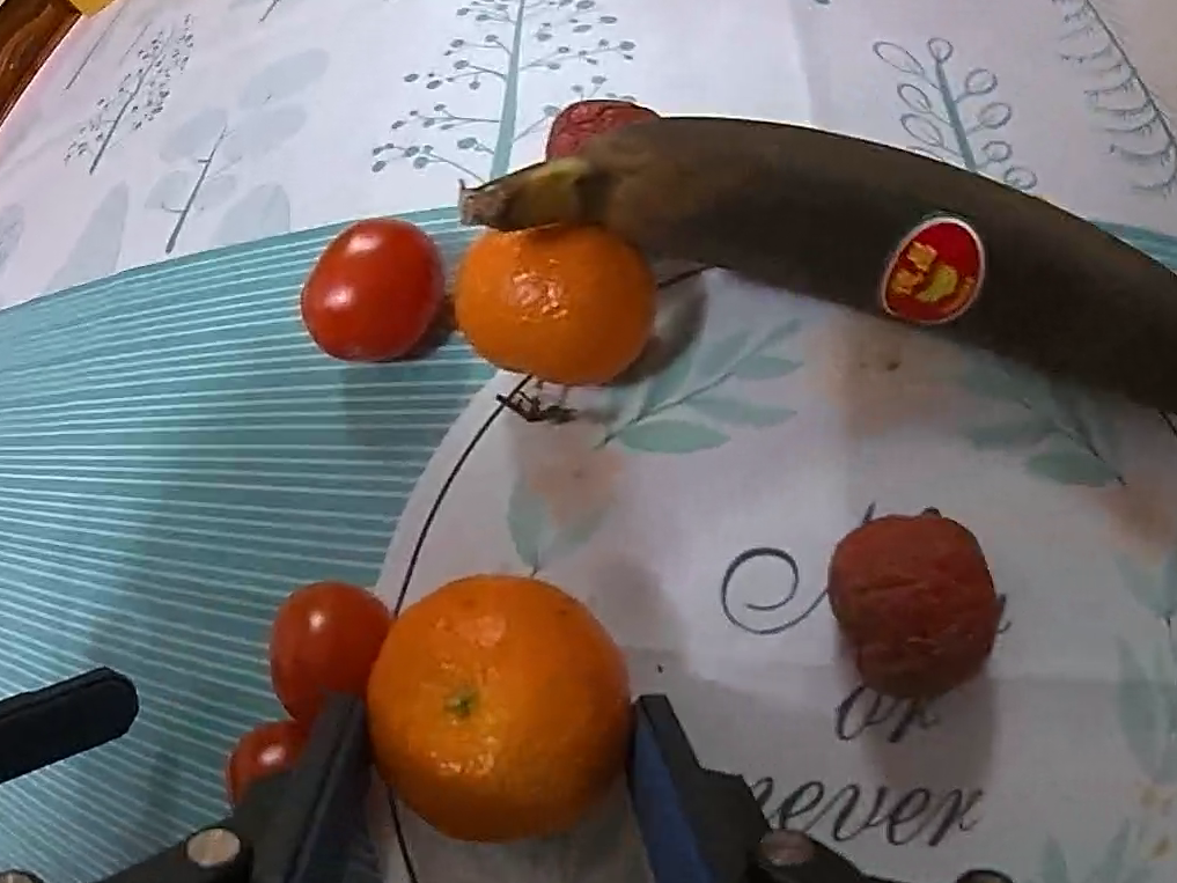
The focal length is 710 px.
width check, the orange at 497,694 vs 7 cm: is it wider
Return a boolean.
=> False
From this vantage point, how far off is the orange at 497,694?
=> 10.1 cm.
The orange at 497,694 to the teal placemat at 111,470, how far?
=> 16.2 cm.
